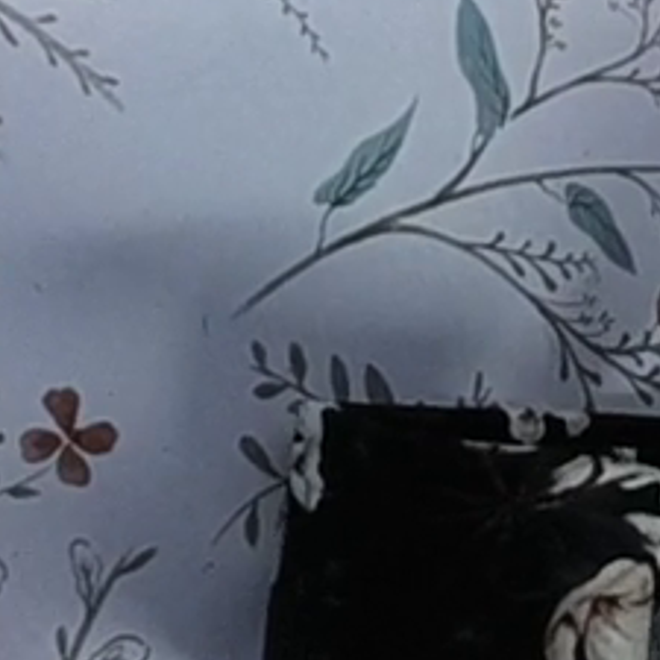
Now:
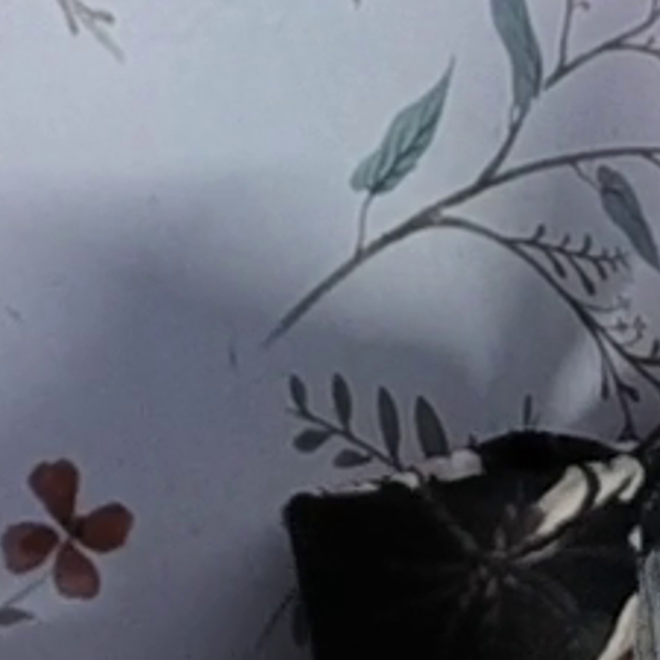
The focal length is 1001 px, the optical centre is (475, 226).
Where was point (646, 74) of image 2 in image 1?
[628, 102]
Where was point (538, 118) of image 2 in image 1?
[502, 144]
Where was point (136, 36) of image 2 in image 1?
[135, 94]
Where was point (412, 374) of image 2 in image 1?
[363, 346]
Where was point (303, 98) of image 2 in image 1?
[274, 134]
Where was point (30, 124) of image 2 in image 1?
[53, 158]
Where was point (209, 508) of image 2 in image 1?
[180, 433]
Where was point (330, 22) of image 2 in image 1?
[300, 74]
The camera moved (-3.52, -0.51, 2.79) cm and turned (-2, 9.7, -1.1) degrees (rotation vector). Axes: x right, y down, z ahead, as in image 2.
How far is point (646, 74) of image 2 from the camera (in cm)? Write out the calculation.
Match in image 1: (628, 102)
Lens distortion: small
Without the rotation = (628, 102) rotated by (2, -9.7, 1.1) degrees = (460, 69)
Shift in x = 460 - 646 = -186 px
Pixels from centre = 460 - 475 = -15 px
Depth = (focal length · move right - pixels from centre · move ahead) / shift = (1001 · (-3.52) - (-15) · 2.79) / (-186) = (-3523.52 - (-41.85)) / (-186) = -3481.67 / (-186) = 18.7 cm
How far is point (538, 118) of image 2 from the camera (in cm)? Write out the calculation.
Match in image 1: (502, 144)
Lens distortion: small
Without the rotation = (502, 144) rotated by (2, -9.7, 1.1) degrees = (333, 107)
Shift in x = 333 - 538 = -205 px
Pixels from centre = 333 - 475 = -142 px
Depth = (focal length · move right - pixels from centre · move ahead) / shift = (1001 · (-3.52) - (-142) · 2.79) / (-205) = (-3523.52 - (-396.18)) / (-205) = -3127.34 / (-205) = 15.3 cm
